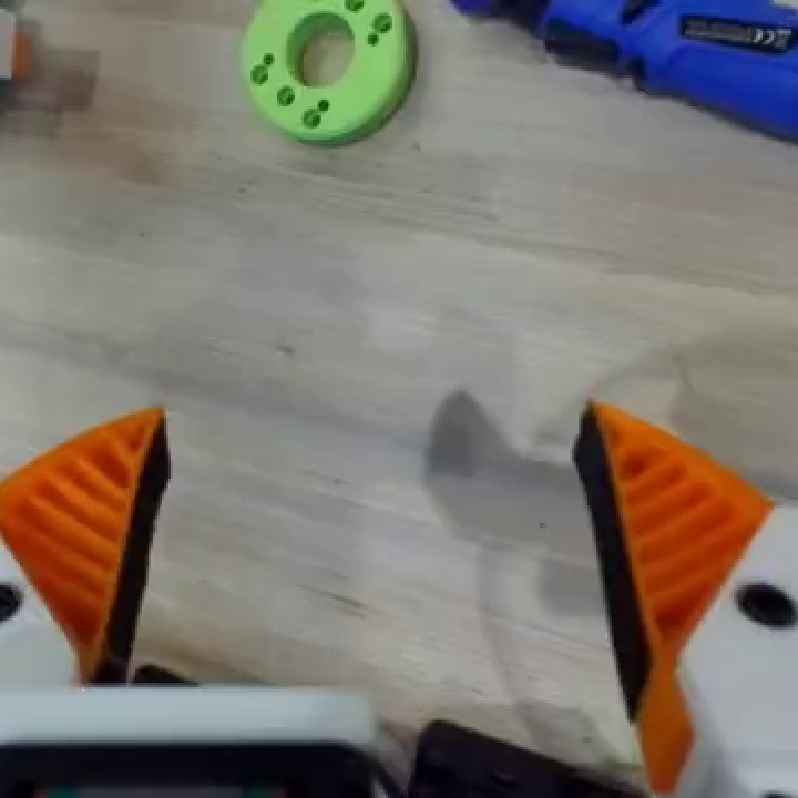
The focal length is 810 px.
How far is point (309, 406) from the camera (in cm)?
44.2
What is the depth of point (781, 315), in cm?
37.2
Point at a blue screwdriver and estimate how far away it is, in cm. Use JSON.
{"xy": [774, 65], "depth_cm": 33.1}
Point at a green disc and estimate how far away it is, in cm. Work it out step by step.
Position in the image: (326, 114)
Endpoints: (242, 72), (411, 72)
Size in pixels = 411 - 242 = 169 px
Physical size ≈ 8.9 cm
Distance from the camera = focal length * physical size / size in pixels = 810 * 8.9 / 169 = 42.7 cm
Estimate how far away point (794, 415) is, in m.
0.37
